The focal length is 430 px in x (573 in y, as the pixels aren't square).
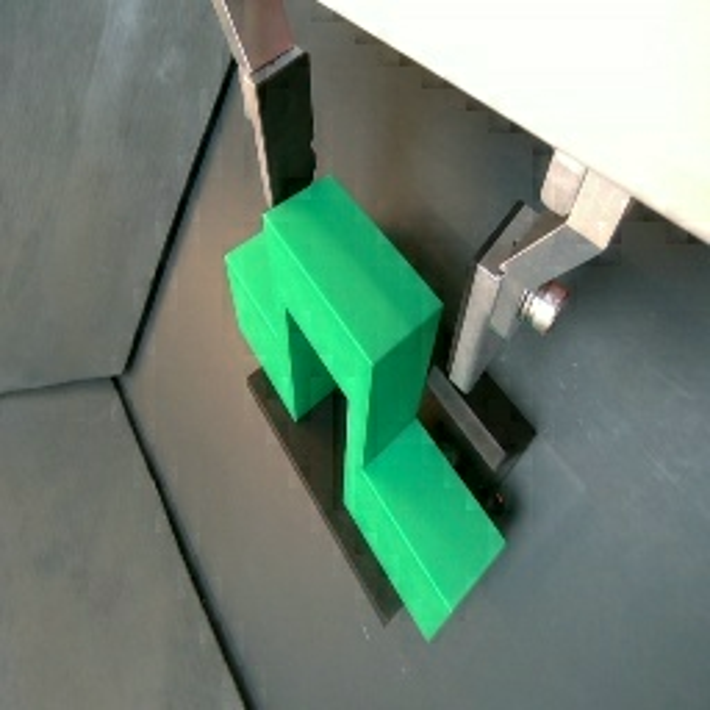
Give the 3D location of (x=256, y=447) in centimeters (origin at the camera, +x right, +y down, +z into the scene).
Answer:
(-6.1, 4.7, 29.1)

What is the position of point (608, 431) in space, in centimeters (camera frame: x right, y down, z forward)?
(10.5, 2.3, 17.2)

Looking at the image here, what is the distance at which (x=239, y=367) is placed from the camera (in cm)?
30.1

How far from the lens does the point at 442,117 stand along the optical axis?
21.4cm

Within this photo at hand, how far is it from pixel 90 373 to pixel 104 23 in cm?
21.0

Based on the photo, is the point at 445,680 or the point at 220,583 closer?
the point at 445,680

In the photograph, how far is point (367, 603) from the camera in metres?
0.24

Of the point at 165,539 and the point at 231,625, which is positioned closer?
the point at 231,625

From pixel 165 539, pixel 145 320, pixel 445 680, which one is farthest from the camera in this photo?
pixel 145 320

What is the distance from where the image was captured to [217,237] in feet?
1.03

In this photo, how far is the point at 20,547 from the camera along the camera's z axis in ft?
1.09

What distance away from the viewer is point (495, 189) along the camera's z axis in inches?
7.83

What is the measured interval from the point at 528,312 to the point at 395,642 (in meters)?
0.17

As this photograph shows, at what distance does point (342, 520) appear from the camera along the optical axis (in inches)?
8.17

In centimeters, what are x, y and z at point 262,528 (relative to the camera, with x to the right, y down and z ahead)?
(-5.7, 8.7, 28.8)

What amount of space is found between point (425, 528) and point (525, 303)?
0.08 meters

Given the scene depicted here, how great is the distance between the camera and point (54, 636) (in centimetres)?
30.7

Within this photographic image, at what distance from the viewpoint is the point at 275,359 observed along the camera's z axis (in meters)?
0.21

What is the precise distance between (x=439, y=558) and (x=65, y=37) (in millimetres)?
341

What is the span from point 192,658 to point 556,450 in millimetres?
262

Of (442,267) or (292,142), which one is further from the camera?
(442,267)

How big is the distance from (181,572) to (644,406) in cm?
30.7

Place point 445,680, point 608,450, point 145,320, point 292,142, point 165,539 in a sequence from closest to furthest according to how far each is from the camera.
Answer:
point 292,142
point 608,450
point 445,680
point 165,539
point 145,320
